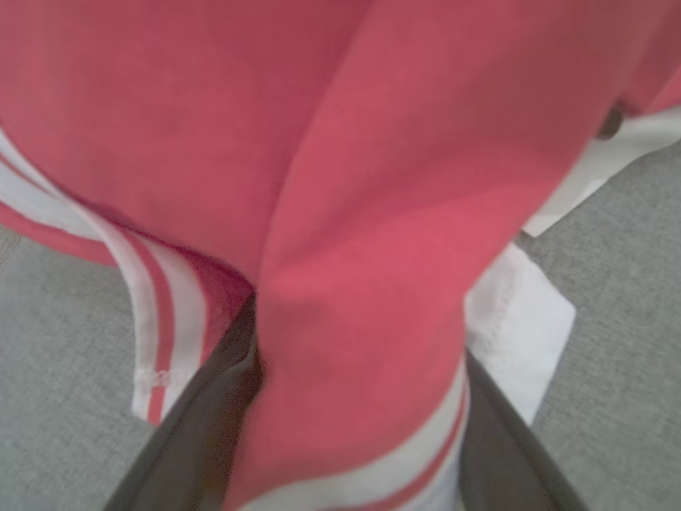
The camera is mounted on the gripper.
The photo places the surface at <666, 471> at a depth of 8.8 centimetres.
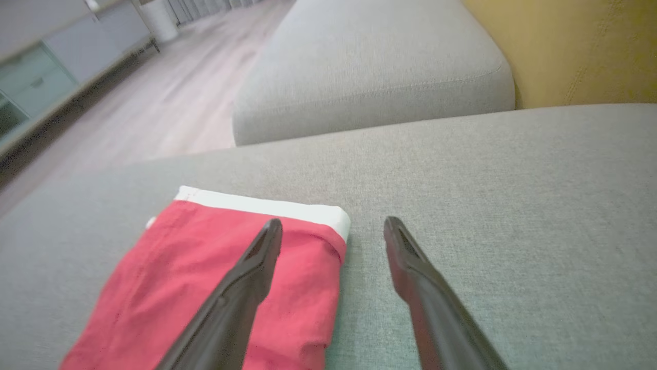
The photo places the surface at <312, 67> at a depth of 51.5 centimetres.
